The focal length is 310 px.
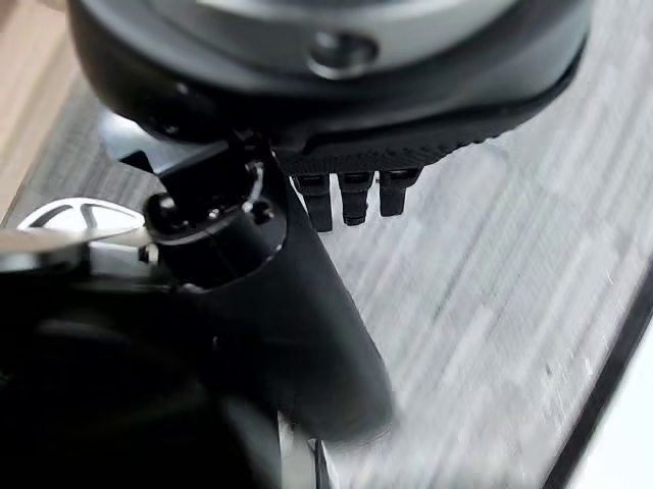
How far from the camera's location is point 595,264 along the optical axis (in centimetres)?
61.8

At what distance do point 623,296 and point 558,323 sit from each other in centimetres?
14.2

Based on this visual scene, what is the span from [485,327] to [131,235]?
2.193 feet

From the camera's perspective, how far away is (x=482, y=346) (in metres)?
0.612

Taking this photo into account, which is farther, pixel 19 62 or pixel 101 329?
pixel 19 62

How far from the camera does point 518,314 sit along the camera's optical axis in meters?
0.615

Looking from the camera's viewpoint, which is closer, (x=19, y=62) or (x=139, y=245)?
(x=139, y=245)

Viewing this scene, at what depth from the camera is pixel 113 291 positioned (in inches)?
2.44

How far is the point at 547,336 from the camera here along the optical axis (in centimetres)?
61.3

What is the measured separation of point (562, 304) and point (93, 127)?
0.978m

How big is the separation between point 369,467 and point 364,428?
0.625 meters

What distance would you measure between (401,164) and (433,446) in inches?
27.28

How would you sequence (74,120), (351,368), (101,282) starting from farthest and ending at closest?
(74,120), (351,368), (101,282)

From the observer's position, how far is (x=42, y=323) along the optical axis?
7.9 centimetres

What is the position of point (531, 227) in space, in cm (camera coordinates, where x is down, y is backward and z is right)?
(-5.4, -62.1, 40.8)

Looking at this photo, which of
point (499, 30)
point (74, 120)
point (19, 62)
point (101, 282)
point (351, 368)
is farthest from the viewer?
point (74, 120)

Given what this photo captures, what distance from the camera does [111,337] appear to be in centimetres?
6.3

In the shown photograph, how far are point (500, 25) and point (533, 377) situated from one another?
0.737 m

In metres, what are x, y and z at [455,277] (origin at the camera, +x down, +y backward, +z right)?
(0.045, -0.616, 0.257)

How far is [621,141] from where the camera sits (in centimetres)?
62.6

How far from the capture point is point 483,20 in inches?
1.55

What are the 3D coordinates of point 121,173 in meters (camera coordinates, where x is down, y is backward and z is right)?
(-0.157, -0.606, -0.393)

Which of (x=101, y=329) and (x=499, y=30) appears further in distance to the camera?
(x=101, y=329)
